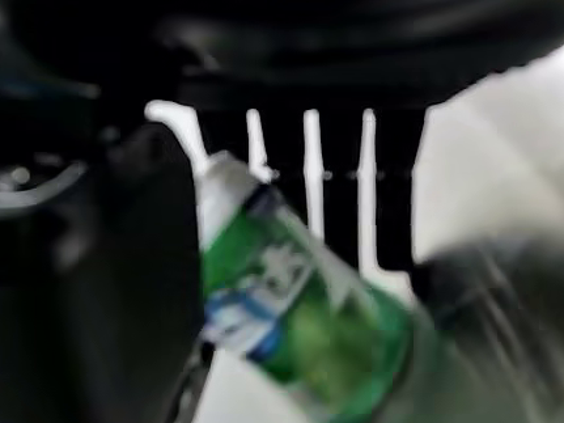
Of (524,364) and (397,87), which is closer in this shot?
(397,87)

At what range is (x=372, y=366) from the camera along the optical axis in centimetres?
11.7

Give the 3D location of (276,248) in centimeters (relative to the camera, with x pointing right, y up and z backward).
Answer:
(-0.1, -1.1, -11.7)

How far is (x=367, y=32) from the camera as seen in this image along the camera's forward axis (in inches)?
2.01

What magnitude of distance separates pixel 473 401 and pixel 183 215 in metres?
0.122

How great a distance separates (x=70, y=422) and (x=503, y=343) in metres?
0.135

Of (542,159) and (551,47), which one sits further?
(542,159)

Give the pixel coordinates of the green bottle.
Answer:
(302,300)

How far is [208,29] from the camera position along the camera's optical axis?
0.171 ft

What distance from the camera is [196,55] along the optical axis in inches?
2.30

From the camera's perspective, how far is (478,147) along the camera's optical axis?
6.21 inches

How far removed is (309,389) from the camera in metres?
0.122

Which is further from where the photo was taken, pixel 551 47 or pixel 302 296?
pixel 302 296

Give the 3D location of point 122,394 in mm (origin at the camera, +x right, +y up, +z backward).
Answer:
(-26, -31, -71)

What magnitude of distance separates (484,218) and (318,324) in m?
0.083

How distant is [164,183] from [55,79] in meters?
0.022

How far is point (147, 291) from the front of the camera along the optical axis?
0.233 ft

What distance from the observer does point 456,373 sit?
0.455ft
